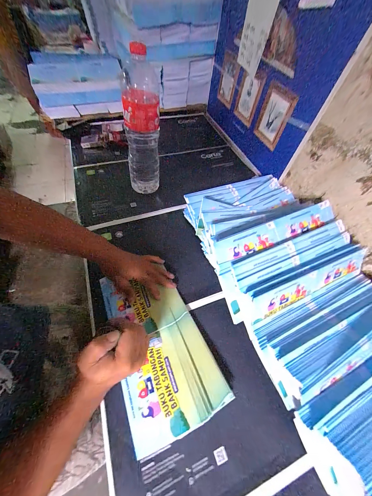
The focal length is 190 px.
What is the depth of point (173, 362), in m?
0.342
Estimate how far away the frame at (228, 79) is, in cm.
72.5
